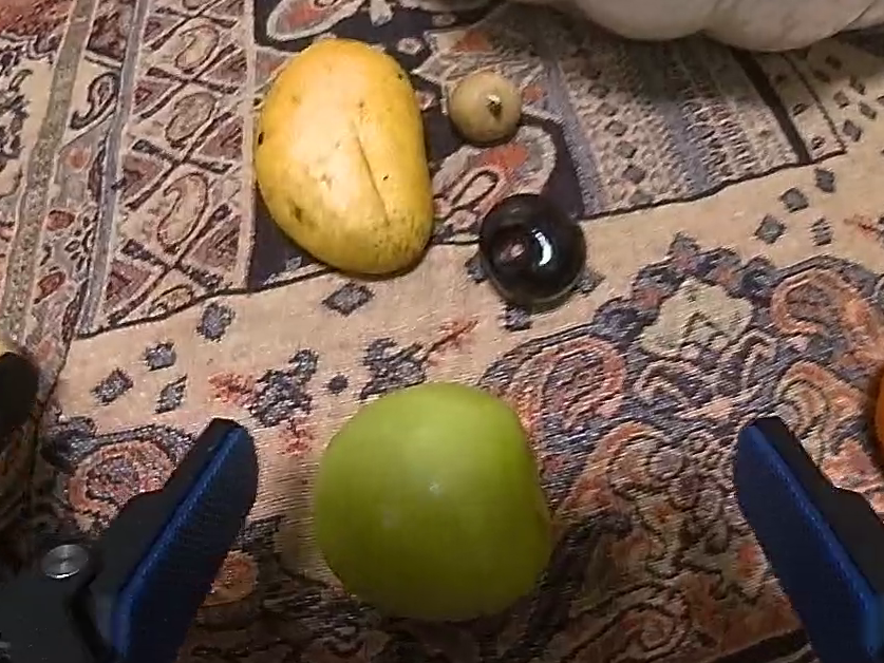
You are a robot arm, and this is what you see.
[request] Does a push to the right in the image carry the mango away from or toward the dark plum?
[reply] toward
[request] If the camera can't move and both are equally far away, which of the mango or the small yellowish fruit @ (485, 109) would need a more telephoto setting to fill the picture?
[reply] the small yellowish fruit
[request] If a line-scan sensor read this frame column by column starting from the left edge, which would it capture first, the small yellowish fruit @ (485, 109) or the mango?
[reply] the mango
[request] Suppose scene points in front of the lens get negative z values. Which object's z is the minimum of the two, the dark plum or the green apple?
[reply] the dark plum
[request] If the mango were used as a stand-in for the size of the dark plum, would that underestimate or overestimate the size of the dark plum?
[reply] overestimate
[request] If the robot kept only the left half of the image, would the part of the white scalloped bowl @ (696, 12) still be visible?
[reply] no
